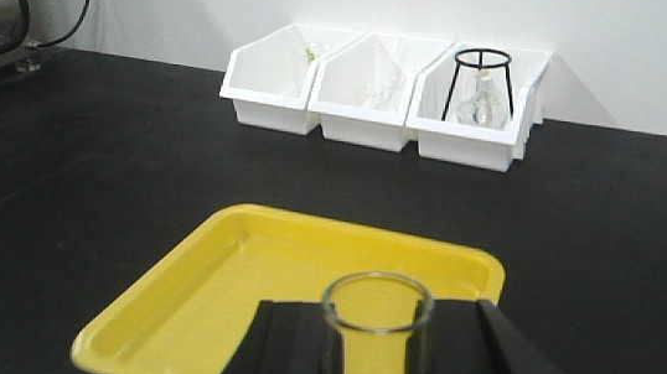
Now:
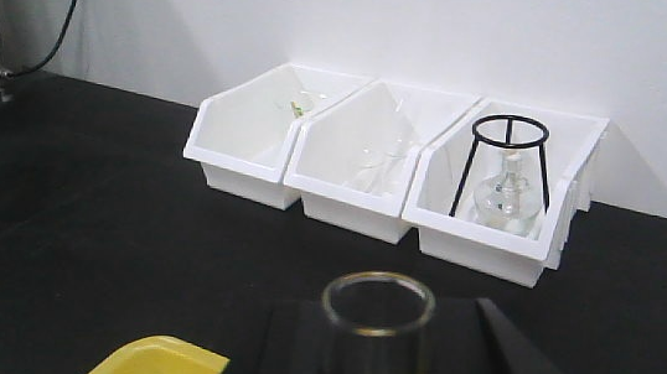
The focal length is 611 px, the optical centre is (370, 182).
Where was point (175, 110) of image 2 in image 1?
[191, 71]
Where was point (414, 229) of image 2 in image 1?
[412, 141]
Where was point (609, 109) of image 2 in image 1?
[553, 43]
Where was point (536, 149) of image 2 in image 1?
[502, 69]
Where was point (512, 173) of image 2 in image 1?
[485, 91]
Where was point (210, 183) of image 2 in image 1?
[240, 120]
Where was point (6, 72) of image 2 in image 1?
[37, 43]
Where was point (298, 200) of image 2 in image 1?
[317, 126]
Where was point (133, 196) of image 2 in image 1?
[178, 132]
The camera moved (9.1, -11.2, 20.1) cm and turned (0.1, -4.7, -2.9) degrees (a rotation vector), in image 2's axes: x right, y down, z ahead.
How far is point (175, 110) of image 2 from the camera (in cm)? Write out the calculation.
In image 1: (191, 71)
Lens distortion: small
Corrected for the turn = (191, 71) rotated by (-0.1, 4.7, 2.9) degrees = (250, 67)
Parallax in x = 250 - 175 = 75 px
Pixels from centre = 250 - 370 = -120 px
Depth = (focal length * move right - pixels from centre * move ahead) / parallax = (611 * 9.1 - (-120) * 20.1) / 75 = (5560.1 - (-2412)) / 75 = 7972.1 / 75 = 106.3 cm
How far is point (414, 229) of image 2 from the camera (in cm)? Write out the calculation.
In image 1: (412, 141)
Lens distortion: small
Corrected for the turn = (412, 141) rotated by (-0.1, 4.7, 2.9) degrees = (465, 145)
Parallax in y = 145 - 229 = -84 px
Pixels from centre = 145 - 182 = -37 px
Depth = (focal length * move down - pixels from centre * move ahead) / parallax = (611 * (-11.2) - (-37) * 20.1) / (-84) = (-6843.2 - (-743.7)) / (-84) = -6099.5 / (-84) = 72.6 cm
